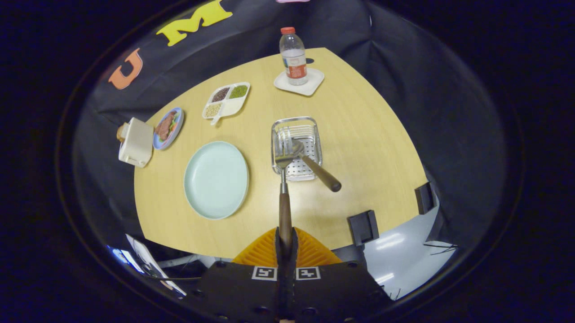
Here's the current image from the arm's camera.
A straight line from the surface at (x=281, y=71) to the surface at (x=334, y=115) would be 302 mm long.
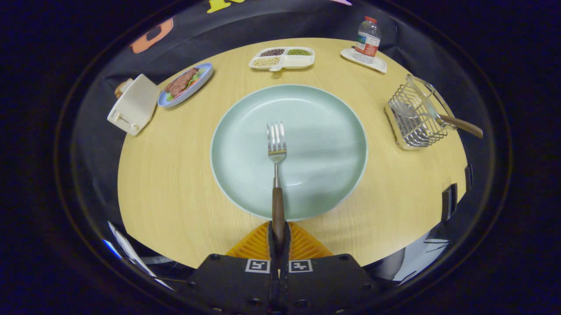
A straight line from the surface at (x=217, y=229) to the surface at (x=402, y=163) would be 289 mm long.
